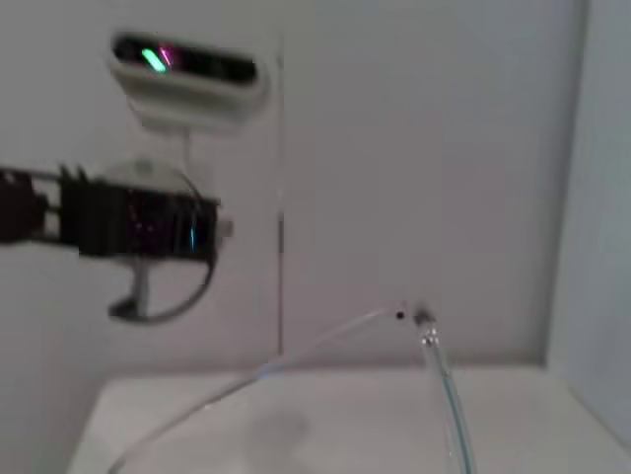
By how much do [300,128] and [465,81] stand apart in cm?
21.3

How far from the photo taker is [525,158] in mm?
782

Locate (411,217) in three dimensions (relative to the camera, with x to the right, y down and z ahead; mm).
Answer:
(117, -27, 783)

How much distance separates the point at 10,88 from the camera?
666 mm

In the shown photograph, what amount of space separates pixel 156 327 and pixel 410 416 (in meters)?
0.340

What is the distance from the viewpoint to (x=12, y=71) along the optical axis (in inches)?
26.03

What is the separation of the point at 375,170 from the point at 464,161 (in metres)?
0.118

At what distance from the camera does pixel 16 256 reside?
28.45 inches

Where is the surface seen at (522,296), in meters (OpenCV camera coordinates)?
(0.281, 0.082, 0.843)

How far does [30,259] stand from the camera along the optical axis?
726mm

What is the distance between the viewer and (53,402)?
0.783 meters

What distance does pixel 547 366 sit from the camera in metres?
0.804

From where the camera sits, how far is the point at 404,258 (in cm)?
79.8

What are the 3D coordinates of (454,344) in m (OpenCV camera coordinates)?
(0.188, 0.151, 0.852)

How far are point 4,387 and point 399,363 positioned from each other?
51.1 centimetres

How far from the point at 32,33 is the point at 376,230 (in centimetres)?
45.7

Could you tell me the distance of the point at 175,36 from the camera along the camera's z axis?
0.672 m

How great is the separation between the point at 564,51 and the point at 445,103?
0.524 feet
